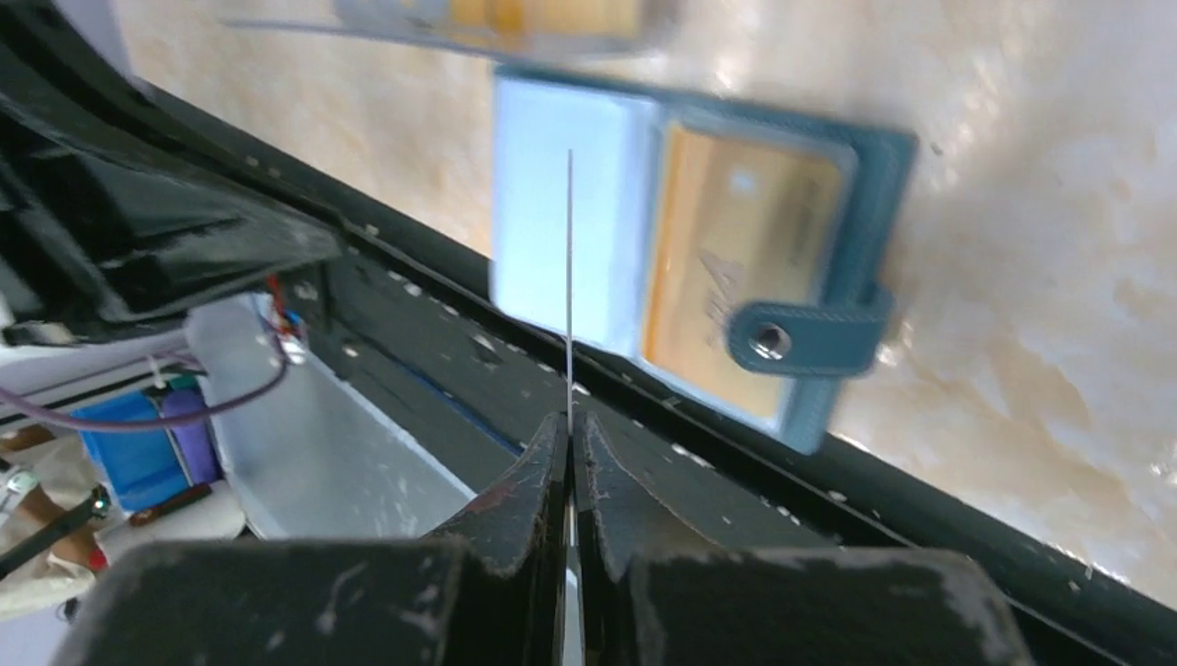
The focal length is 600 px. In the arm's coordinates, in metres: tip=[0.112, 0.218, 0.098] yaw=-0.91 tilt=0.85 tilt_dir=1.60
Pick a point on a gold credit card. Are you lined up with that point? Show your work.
Gold credit card: pixel (750, 193)
Where the gripper would land if it went straight down: (729, 332)
Error right in the image ~ 0.002 m
Error up in the image ~ 0.047 m
Image right, in the arm's axes = (cos(yaw), sin(yaw)) = (cos(-0.91), sin(-0.91)) = (0.614, -0.790)
Image up, in the arm's axes = (-sin(yaw), cos(yaw)) = (0.790, 0.614)
Move = error right * image right + error up * image up = 0.002 * (0.614, -0.790) + 0.047 * (0.790, 0.614) = (0.038, 0.027) m
Goal = tip + move = (0.112, 0.218) + (0.038, 0.027) = (0.150, 0.245) m
Distance to move = sqrt(0.038**2 + 0.027**2) = 0.047 m
Lined up (within 0.02 m)? 0.047 >= 0.02, so no
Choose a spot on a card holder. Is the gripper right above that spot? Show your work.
Card holder: pixel (712, 167)
Where the gripper would land if it went straight down: (729, 332)
Error right in the image ~ -0.010 m
Error up in the image ~ 0.054 m
Image right, in the arm's axes = (cos(yaw), sin(yaw)) = (cos(-0.91), sin(-0.91)) = (0.614, -0.790)
Image up, in the arm's axes = (-sin(yaw), cos(yaw)) = (0.790, 0.614)
Move = error right * image right + error up * image up = -0.010 * (0.614, -0.790) + 0.054 * (0.790, 0.614) = (0.037, 0.041) m
Goal = tip + move = (0.112, 0.218) + (0.037, 0.041) = (0.149, 0.259) m
Distance to move = sqrt(0.037**2 + 0.041**2) = 0.055 m
Lined up (within 0.02 m)? 0.055 >= 0.02, so no
